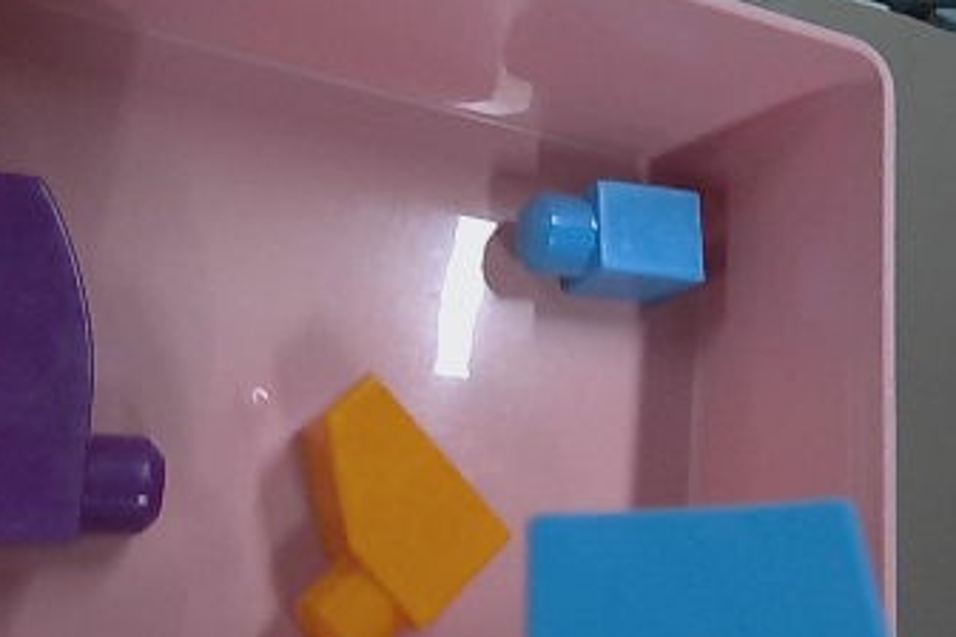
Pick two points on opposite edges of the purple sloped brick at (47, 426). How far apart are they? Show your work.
Physical size ≈ 7.9 cm
Edge pixels: (33, 543), (71, 241)
Size in pixels = √((71 − 33)² + (543 − 241)²) = 304 px
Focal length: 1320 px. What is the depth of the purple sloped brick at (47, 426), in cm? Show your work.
Distance = focal length × physical size ÷ size in pixels = 1320 × 7.9 ÷ 304 = 34.3 cm
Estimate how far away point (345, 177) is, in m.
0.430
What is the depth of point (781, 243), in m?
0.440
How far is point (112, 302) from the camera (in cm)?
38.8
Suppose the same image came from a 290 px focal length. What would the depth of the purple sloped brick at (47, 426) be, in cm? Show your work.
Distance = focal length × physical size ÷ size in pixels = 290 × 7.9 ÷ 304 = 7.5 cm
